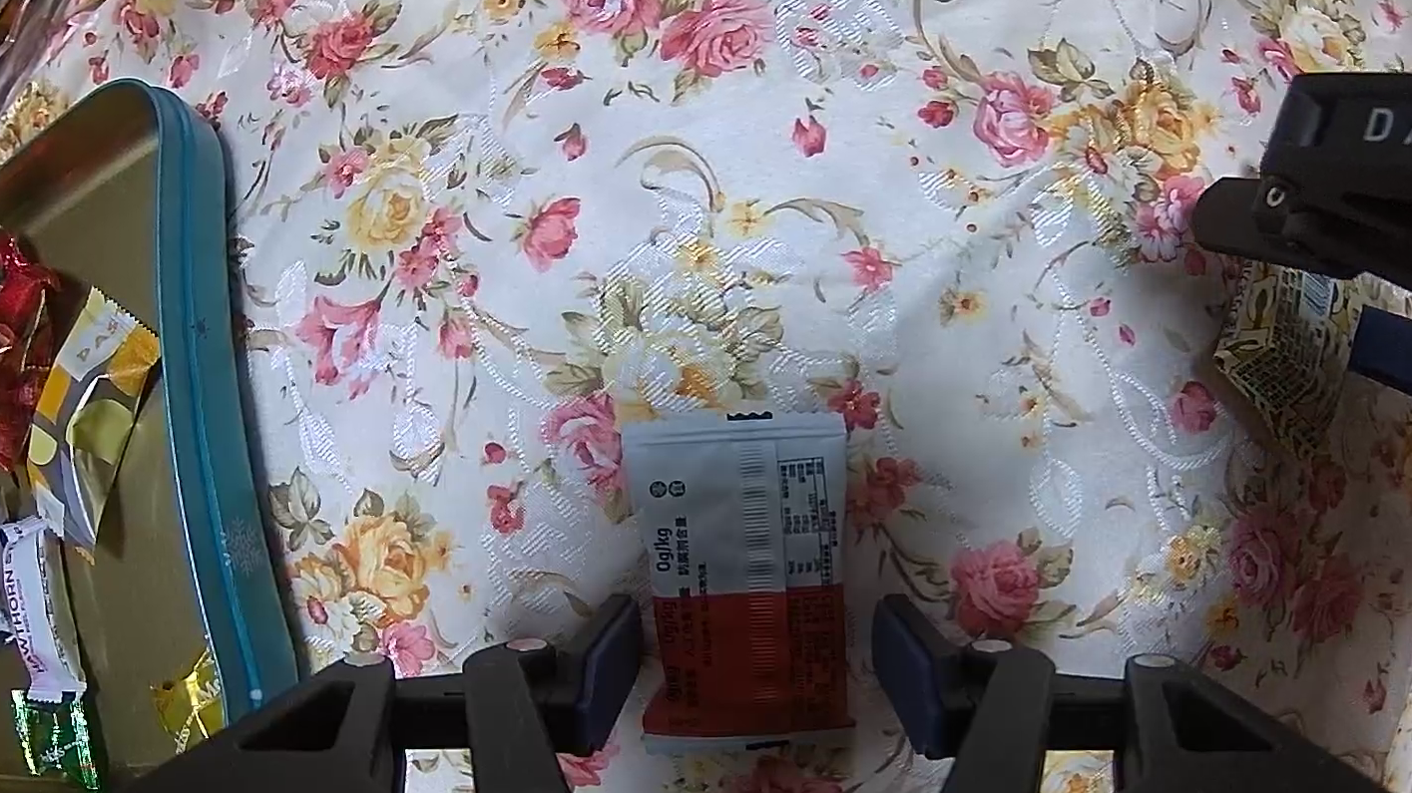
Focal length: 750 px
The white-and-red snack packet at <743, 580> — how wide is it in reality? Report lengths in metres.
Probably around 0.040 metres.

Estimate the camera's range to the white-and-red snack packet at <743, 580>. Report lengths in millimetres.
I'd estimate 152 millimetres.

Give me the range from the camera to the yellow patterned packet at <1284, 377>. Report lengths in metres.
It's about 0.150 metres away.

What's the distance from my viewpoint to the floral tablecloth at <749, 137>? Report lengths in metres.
Roughly 0.169 metres.

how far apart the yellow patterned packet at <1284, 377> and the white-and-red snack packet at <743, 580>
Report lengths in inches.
~5.5 inches

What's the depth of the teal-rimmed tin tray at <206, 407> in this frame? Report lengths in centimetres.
The teal-rimmed tin tray at <206, 407> sits about 14.5 centimetres away.

